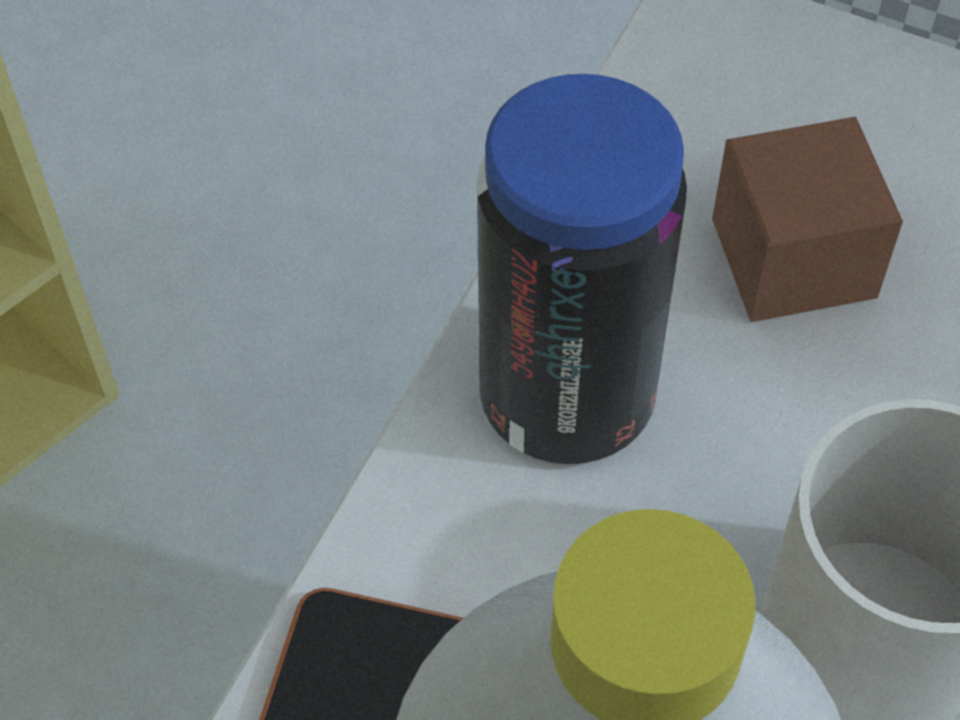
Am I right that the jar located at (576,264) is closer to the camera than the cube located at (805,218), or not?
Yes
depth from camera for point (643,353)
57.1 cm
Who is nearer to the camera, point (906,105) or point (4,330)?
Point (906,105)
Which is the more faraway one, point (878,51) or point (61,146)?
Point (61,146)
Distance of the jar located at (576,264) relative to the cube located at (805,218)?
13.8 cm
